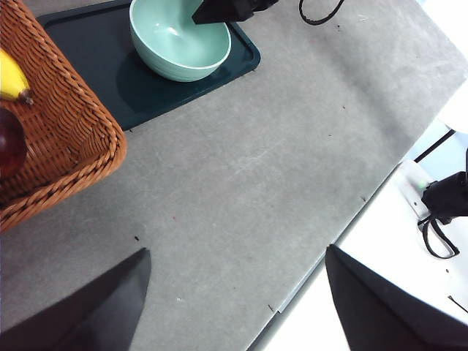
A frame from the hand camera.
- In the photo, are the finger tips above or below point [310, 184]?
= below
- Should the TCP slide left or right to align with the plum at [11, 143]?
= left
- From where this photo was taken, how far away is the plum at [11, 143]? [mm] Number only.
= 266
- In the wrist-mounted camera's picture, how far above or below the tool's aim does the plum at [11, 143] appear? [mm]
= up 2
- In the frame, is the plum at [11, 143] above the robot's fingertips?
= yes
